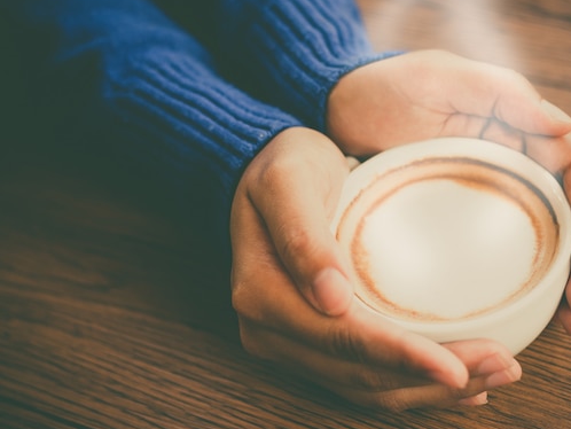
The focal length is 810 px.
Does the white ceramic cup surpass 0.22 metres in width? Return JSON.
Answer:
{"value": false}
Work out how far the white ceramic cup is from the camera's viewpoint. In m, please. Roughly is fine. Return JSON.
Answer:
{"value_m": 0.37}
